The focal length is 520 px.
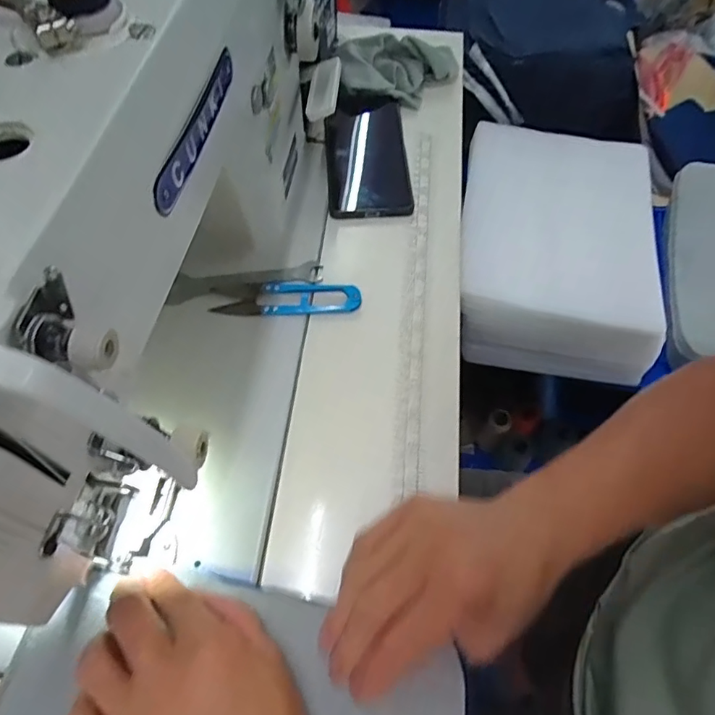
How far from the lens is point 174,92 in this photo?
235mm

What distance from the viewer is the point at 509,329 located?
0.61 m

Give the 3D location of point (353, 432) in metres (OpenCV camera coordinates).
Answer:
(-0.004, 0.071, 0.492)

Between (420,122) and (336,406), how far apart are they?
30.2cm

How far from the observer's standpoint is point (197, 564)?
32.2cm

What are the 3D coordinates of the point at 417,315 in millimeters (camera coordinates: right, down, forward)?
(48, -34, 412)

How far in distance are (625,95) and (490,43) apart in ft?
0.73

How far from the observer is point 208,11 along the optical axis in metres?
0.26

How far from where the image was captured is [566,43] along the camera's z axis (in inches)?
30.20

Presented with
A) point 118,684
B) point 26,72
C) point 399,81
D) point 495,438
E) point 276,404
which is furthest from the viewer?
point 495,438

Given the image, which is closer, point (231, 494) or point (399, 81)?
point (231, 494)

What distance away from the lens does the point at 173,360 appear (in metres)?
0.40

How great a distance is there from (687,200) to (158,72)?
832mm

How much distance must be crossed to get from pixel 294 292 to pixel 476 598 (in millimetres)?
264

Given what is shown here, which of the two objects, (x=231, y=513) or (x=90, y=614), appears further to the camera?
(x=231, y=513)

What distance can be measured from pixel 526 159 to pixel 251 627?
769 millimetres

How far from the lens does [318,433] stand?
48.9 centimetres

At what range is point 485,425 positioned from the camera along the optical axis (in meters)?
1.04

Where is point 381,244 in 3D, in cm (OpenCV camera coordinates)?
(2.1, -10.1, 46.1)

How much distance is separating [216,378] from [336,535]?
19.2 cm

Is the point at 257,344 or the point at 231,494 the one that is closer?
the point at 231,494

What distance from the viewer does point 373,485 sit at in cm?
49.3

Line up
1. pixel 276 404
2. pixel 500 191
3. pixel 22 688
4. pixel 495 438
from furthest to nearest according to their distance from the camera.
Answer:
pixel 495 438
pixel 500 191
pixel 276 404
pixel 22 688
